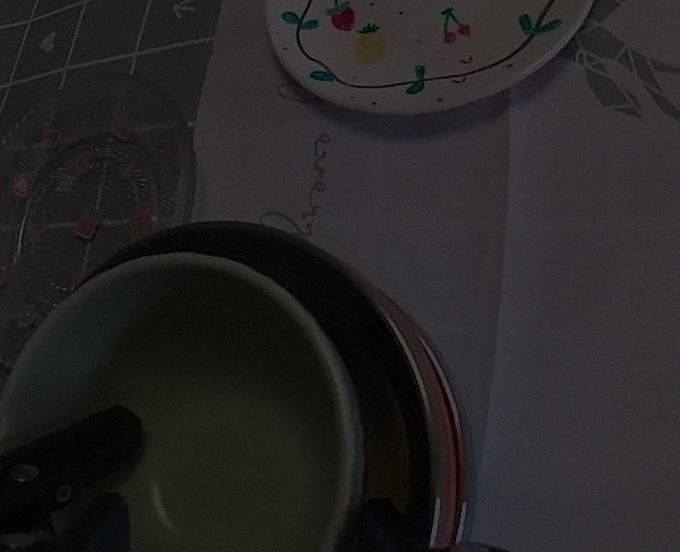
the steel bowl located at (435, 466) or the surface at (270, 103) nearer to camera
the steel bowl located at (435, 466)

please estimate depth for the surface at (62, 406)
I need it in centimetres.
16.9 cm

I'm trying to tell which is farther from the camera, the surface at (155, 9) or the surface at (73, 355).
the surface at (155, 9)

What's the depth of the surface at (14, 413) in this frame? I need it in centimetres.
16.1 cm

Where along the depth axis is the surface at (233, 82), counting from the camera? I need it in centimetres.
32.5 cm

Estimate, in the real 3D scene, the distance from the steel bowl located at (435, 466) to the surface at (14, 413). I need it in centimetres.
10.0 cm

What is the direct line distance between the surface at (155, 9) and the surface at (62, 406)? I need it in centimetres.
26.4 cm

